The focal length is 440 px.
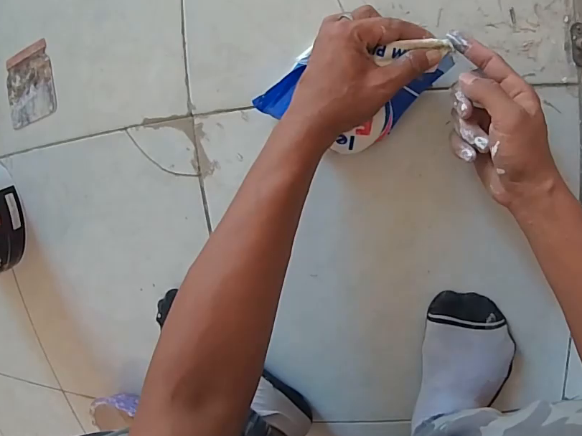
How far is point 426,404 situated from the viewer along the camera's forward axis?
448mm

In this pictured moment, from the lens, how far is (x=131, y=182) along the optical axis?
0.507 meters

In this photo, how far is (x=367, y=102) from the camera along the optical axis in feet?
1.094

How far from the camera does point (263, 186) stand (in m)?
0.337

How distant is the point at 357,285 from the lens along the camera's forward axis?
471mm

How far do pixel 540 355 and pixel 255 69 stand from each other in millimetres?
453

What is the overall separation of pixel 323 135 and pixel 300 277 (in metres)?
0.195

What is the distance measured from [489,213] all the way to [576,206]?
4.46 inches

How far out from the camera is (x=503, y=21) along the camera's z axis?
0.354 metres

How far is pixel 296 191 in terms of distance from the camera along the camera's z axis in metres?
0.346

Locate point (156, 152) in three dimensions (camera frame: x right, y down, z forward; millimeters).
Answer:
(-156, -71, 486)

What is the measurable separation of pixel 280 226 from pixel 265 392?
234 mm

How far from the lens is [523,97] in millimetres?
313

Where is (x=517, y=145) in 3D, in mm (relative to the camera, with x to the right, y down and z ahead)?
(168, -55, 297)

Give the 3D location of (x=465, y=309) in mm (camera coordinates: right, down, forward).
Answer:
(178, 97, 428)

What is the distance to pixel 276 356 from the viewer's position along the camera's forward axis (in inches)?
21.00
